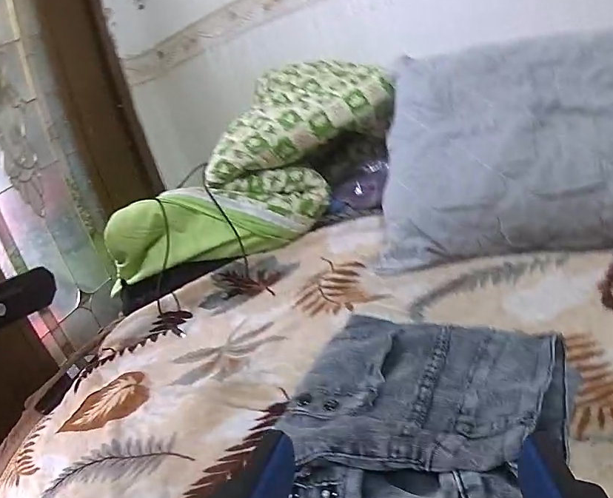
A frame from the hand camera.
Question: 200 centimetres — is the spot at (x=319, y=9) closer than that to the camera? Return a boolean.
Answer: true

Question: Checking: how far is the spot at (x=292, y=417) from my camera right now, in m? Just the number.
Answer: 0.363

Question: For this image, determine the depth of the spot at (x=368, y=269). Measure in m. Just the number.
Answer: 0.680

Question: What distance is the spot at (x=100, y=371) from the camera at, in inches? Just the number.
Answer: 25.9

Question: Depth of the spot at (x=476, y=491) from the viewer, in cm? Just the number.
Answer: 23.8

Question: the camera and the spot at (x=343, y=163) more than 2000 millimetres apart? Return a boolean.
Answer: false

